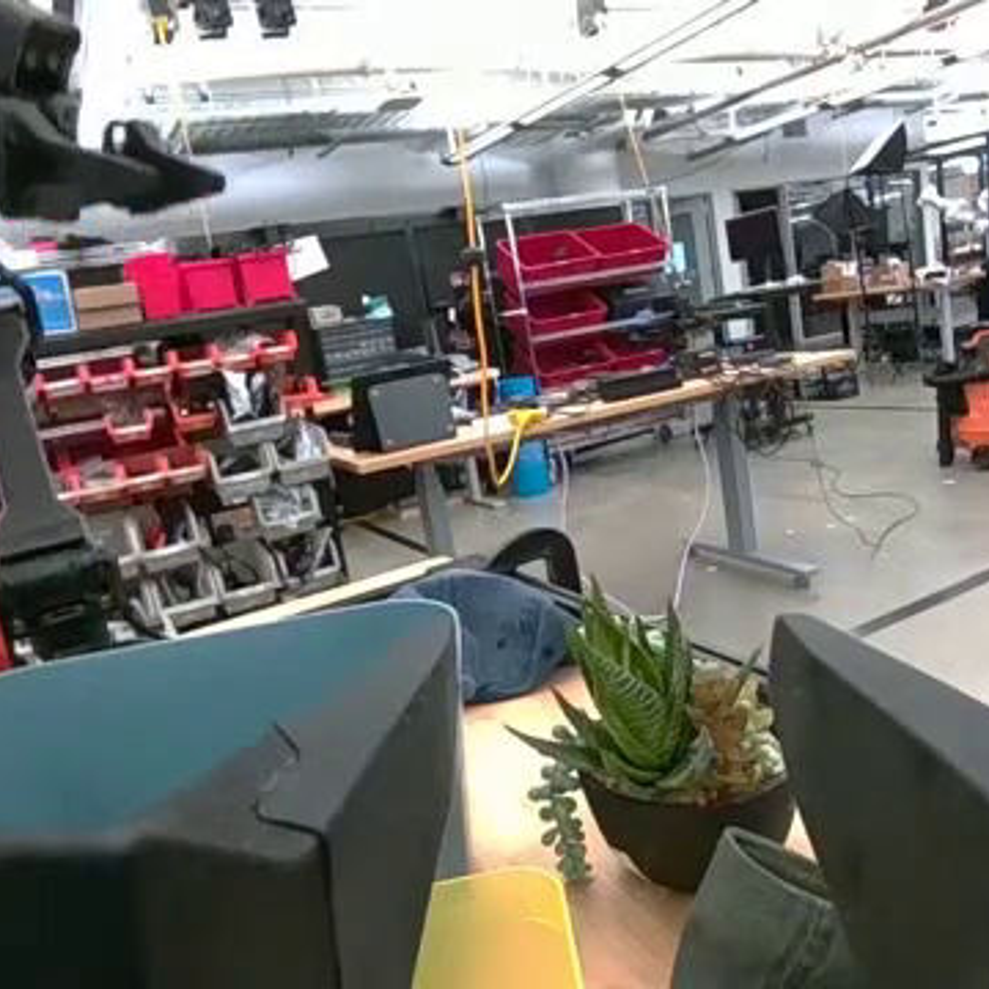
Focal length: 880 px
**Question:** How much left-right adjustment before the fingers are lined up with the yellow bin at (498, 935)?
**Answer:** 1.9cm left to line up with the yellow bin at (498, 935).

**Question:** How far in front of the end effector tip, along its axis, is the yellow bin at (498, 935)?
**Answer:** Close to 14.4cm.

